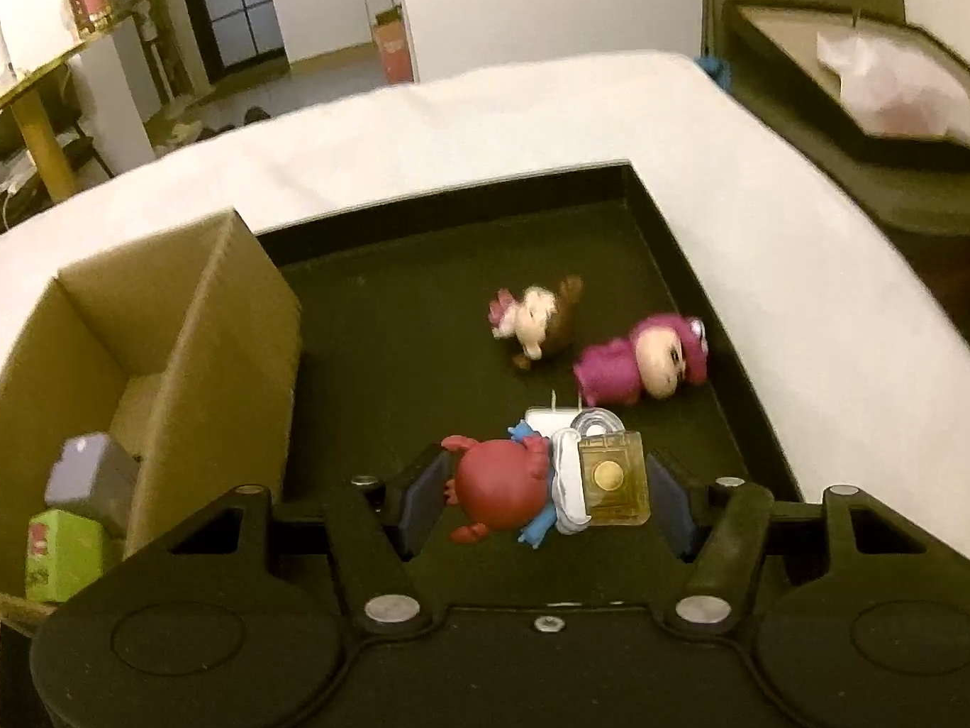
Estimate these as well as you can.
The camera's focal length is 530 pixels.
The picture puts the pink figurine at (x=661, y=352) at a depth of 228 mm.
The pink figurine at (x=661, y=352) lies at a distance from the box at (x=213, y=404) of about 184 mm.
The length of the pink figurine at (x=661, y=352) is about 60 mm.
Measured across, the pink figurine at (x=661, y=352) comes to 32 mm.
